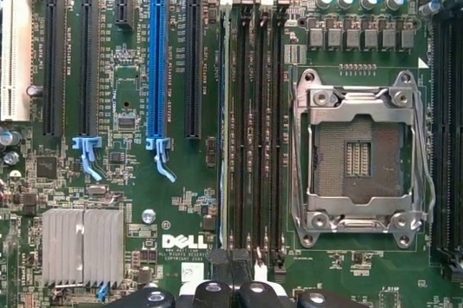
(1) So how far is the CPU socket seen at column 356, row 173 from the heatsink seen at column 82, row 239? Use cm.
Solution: Approx. 16 cm.
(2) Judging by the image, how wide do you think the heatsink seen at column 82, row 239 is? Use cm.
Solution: Approx. 5 cm.
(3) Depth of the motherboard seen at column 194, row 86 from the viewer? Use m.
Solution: Approx. 0.19 m.
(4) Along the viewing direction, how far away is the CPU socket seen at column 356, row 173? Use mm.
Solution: Approx. 198 mm.
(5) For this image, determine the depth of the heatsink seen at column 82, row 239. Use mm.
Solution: Approx. 195 mm.
